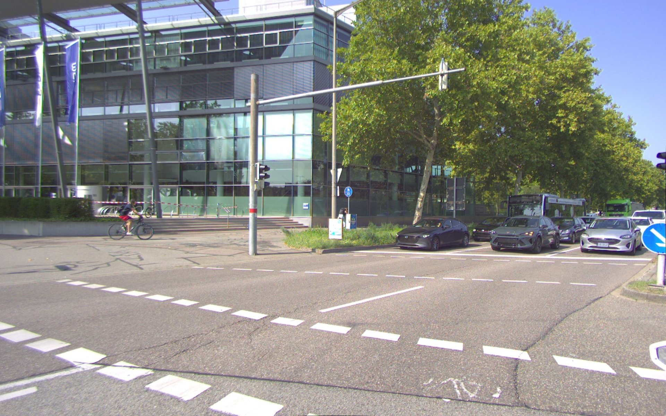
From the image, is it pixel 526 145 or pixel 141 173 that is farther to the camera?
pixel 141 173

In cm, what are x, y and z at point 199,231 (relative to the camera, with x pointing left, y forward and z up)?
(799, 2008, -117)

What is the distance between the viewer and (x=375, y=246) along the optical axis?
50.7 ft

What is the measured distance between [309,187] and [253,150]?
15.2 metres

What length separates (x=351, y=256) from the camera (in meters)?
11.9

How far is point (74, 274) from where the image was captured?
807cm

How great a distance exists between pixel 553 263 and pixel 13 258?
15.8 m

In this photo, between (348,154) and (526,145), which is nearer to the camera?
(348,154)

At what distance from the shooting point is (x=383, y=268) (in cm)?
939

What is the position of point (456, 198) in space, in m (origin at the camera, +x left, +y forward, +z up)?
(-8.74, 24.71, 0.82)

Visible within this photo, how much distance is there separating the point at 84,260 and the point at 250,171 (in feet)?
18.1

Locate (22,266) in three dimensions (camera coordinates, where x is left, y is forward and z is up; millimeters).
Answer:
(7881, 8603, -1363)

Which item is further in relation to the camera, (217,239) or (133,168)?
(133,168)

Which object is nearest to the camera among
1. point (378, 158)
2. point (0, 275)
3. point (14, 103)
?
point (0, 275)

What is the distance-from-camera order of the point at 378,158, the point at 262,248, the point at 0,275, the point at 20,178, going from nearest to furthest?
the point at 0,275, the point at 262,248, the point at 378,158, the point at 20,178

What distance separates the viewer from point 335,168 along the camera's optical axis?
1519 cm

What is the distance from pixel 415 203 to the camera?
70.2ft

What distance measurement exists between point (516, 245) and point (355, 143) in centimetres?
1216

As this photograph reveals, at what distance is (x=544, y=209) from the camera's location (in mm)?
24603

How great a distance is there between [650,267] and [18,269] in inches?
654

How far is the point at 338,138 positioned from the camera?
65.2 ft

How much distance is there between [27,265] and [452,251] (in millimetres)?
13402

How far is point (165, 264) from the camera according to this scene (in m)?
9.67
